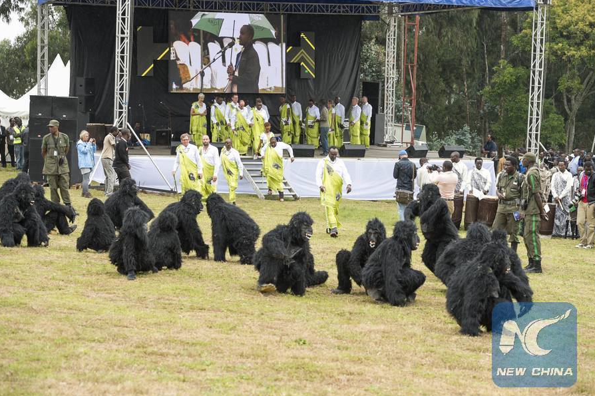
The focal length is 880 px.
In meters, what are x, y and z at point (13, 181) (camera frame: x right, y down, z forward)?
(-4.46, -0.26, 13.87)

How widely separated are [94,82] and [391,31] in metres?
10.4

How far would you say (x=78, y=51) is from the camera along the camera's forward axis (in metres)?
28.6

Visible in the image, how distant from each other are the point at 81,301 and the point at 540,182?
742 centimetres

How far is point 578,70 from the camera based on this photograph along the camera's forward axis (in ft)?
156

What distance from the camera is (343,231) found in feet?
58.5

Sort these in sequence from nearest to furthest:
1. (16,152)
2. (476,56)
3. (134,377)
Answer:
(134,377) → (16,152) → (476,56)

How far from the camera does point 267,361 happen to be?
8.11 m

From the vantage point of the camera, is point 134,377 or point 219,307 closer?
point 134,377

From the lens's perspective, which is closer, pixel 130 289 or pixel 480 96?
pixel 130 289

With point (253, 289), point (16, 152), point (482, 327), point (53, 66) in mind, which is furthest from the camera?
point (53, 66)

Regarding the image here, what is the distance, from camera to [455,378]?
7.95m

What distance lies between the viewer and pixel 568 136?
4709 cm

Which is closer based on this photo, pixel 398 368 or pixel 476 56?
pixel 398 368

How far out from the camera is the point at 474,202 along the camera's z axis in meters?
19.4

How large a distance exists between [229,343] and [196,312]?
1.42 m

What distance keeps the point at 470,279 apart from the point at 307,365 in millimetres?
2171

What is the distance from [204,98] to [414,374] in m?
22.1

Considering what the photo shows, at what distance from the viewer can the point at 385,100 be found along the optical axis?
32.2 m

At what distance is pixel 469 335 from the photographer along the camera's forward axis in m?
9.38

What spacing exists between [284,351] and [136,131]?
20870 mm

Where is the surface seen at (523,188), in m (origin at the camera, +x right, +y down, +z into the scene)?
(3.54, -0.16, 13.84)

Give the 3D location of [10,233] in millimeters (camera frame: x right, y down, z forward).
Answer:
(-4374, 549, 13477)
